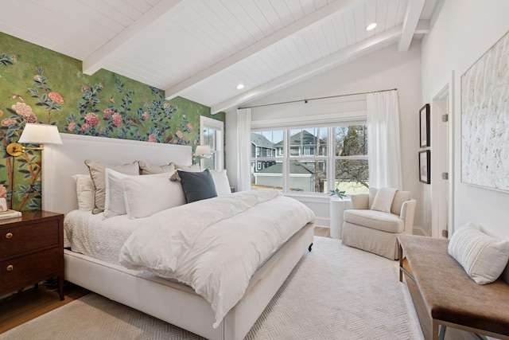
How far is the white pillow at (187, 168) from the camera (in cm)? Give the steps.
Endpoints: (174, 168), (200, 167)
Actual size ≈ 36.7 cm
Size in pixels = √((200 - 174)² + (168 - 167)²) = 26 px
Focal length ≈ 240 px
Distance = focal length · actual size / size in pixels = 240 · 36.7 / 26 = 338.8 cm
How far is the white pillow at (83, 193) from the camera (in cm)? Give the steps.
Endpoints: (81, 174), (88, 211)
Actual size ≈ 36.9 cm
Size in pixels = √((88 - 81)² + (211 - 174)²) = 38 px
Distance = focal length · actual size / size in pixels = 240 · 36.9 / 38 = 233.1 cm
